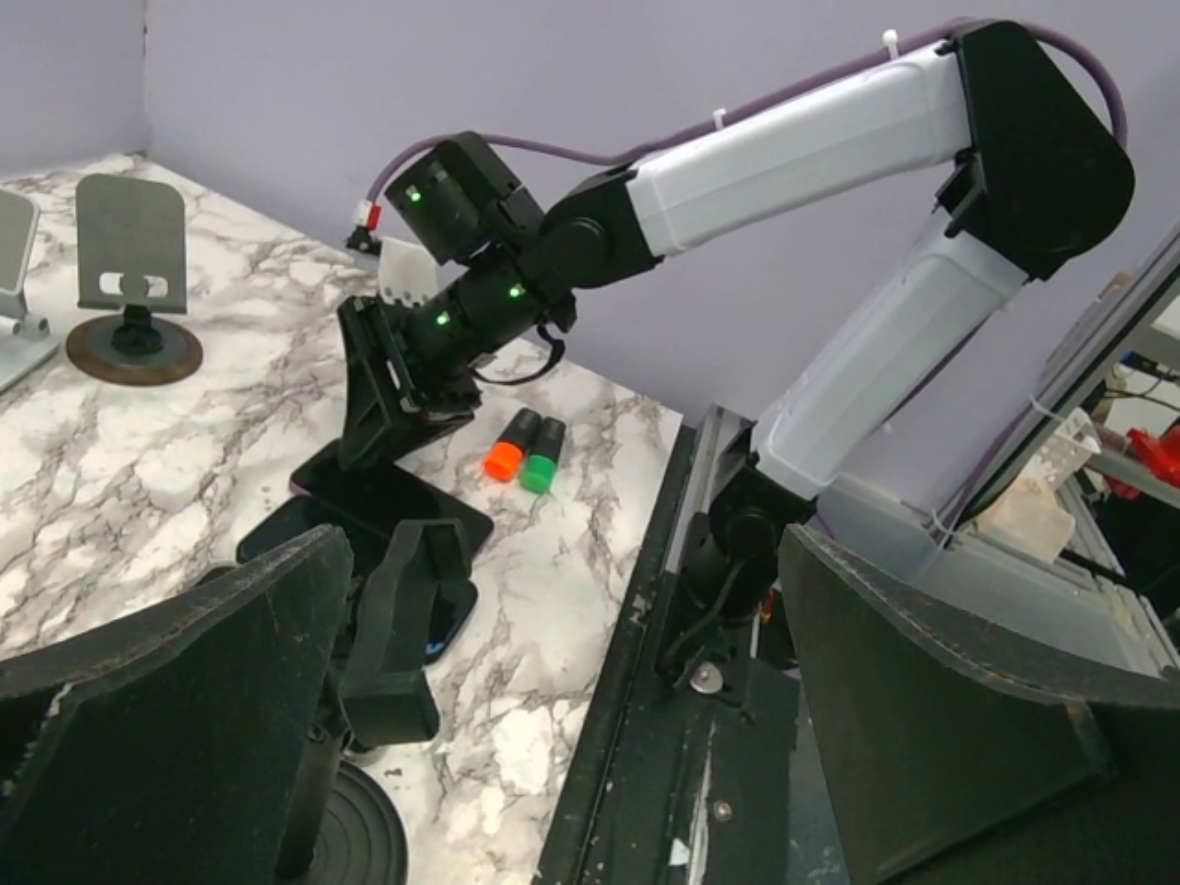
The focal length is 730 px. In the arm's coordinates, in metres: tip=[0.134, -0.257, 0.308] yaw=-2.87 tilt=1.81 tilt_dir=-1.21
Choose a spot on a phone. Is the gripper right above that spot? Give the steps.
Phone: at (301, 515)
Spot straight below the gripper: below the image
Gap right in the image: about -0.108 m
Gap up in the image: about 0.275 m
Image right, in the arm's axes = (cos(yaw), sin(yaw)) = (cos(-2.87), sin(-2.87)) = (-0.963, -0.268)
Image up, in the arm's axes = (-sin(yaw), cos(yaw)) = (0.268, -0.963)
Move = gap right * image right + gap up * image up = -0.108 * (-0.963, -0.268) + 0.275 * (0.268, -0.963) = (0.178, -0.236) m
Target = tip + move = (0.134, -0.257) + (0.178, -0.236) = (0.312, -0.493) m
Length of the move = sqrt(0.178^2 + (-0.236)^2) = 0.296 m
Lined up (within 0.02 m)? 0.296 >= 0.02, so no
